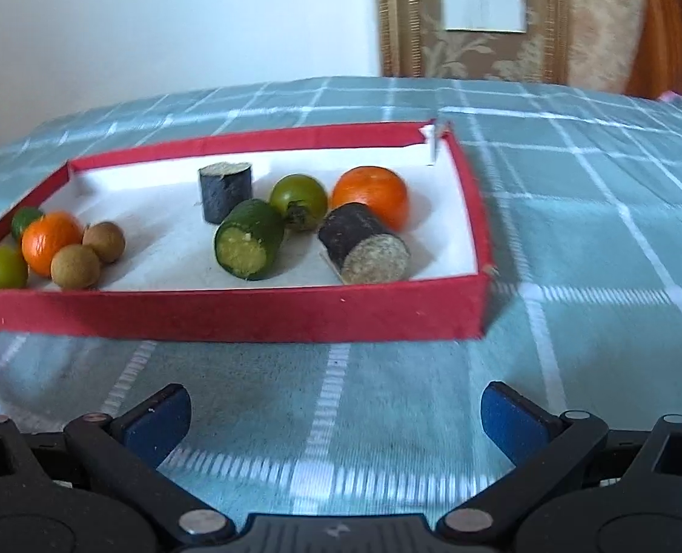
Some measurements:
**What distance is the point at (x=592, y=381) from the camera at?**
approx. 16.3 cm

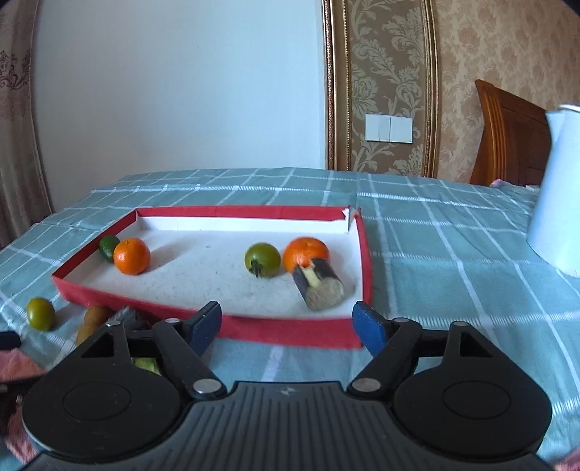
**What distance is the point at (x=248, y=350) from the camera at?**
approx. 18.7 cm

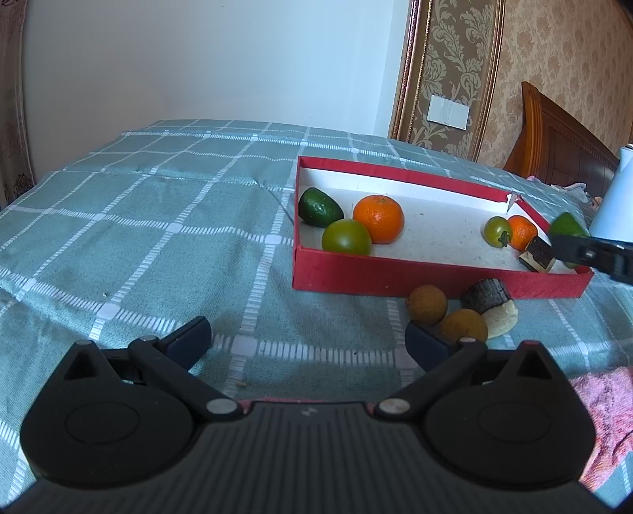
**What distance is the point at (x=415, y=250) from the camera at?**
approx. 24.9 cm

